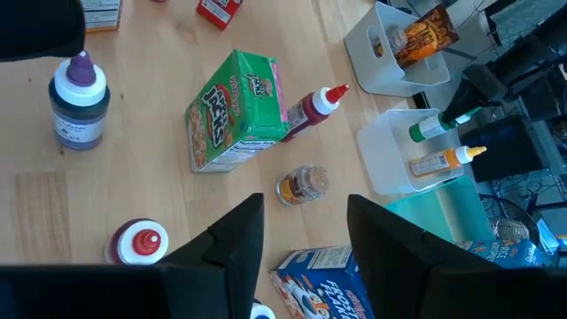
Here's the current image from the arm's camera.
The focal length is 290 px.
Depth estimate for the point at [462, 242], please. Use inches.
Its depth is about 19.8 in.

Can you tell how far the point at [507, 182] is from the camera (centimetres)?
The point at [507, 182] sits about 278.7 cm away.

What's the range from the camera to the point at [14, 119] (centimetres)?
I'd say 23.2 cm.

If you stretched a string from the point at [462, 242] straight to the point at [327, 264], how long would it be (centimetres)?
Roughly 38.7 cm.

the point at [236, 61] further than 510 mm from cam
no

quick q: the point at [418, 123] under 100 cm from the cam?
yes

